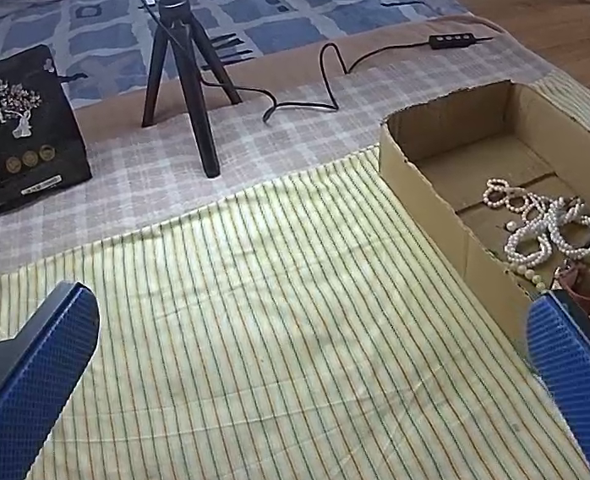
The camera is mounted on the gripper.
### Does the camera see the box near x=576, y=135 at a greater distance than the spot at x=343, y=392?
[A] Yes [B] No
[A] Yes

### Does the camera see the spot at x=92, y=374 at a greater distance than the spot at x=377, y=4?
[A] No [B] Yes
[A] No

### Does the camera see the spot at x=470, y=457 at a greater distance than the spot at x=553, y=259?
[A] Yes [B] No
[B] No

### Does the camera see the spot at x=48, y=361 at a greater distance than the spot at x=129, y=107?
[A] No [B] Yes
[A] No

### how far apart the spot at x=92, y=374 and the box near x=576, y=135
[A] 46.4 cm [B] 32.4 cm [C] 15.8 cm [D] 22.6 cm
[A] 46.4 cm

